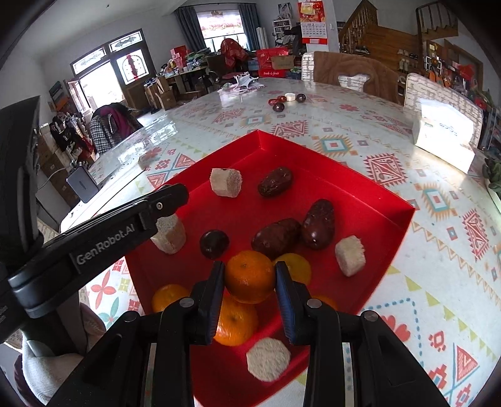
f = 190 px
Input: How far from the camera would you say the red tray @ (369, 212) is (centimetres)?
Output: ~17.7 cm
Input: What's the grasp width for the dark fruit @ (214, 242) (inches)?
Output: ~1.0 in
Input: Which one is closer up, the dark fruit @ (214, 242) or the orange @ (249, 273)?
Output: The orange
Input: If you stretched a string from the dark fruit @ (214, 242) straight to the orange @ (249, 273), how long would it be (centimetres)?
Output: ~7.0 cm
